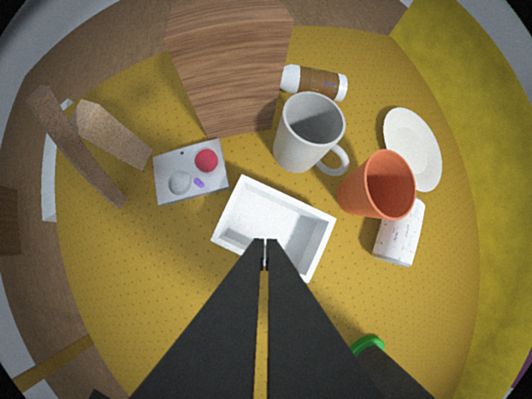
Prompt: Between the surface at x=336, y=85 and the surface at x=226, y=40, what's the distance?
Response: 9.3 inches

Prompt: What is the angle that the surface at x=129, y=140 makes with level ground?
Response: 90°

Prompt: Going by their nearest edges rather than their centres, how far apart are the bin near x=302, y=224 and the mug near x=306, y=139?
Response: 1.9 inches

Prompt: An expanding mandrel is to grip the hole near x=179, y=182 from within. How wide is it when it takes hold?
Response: 1.6 inches

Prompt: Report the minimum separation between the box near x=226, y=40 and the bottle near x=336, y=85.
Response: 0.4 inches

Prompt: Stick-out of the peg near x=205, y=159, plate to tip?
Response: 0.4 inches

